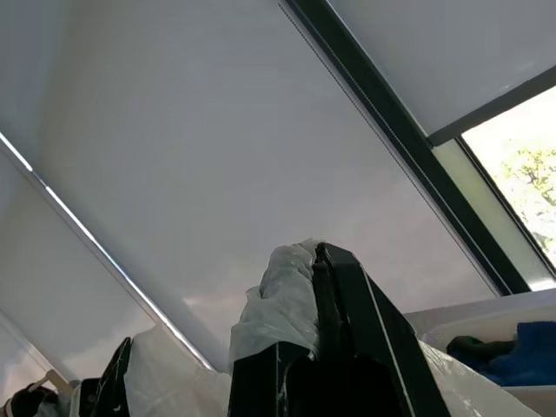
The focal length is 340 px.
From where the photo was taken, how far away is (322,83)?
0.74m

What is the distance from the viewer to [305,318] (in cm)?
7.0

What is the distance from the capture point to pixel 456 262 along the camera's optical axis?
0.77 metres

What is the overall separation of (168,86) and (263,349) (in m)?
0.90

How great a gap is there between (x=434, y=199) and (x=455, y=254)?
15.7cm

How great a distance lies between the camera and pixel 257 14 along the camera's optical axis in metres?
0.72

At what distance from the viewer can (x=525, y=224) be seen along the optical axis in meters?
0.85

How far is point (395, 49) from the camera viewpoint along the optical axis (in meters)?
0.69

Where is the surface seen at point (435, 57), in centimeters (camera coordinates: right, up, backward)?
(31.7, 29.6, -66.4)

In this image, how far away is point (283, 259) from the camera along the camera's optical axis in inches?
3.47

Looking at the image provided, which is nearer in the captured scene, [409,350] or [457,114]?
[409,350]

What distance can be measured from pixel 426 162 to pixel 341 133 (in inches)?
7.41

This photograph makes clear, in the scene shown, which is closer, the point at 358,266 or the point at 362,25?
the point at 358,266

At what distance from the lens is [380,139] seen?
2.392ft

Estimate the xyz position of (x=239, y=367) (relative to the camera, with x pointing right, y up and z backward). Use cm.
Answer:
(-0.6, -2.9, -6.2)

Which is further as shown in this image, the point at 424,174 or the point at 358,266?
the point at 424,174

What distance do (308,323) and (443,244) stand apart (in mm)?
784

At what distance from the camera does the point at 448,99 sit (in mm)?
698

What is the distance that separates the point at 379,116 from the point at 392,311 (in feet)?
2.31

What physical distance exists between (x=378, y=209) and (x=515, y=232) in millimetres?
391

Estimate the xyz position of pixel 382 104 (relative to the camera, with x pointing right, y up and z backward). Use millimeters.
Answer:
(218, 208, -681)
